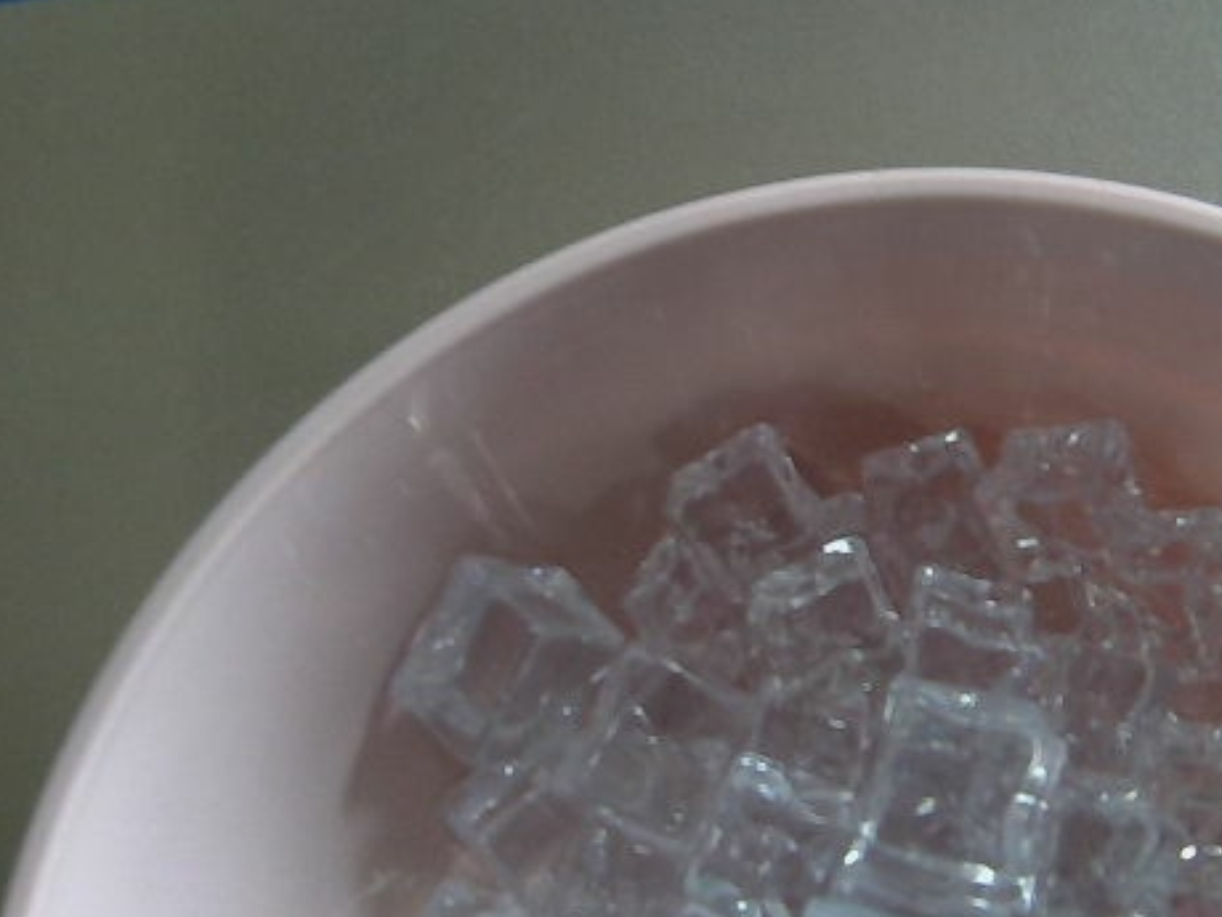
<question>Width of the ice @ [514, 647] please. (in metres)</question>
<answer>0.027 m</answer>
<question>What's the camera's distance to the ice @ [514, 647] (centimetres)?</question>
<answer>18.7 cm</answer>
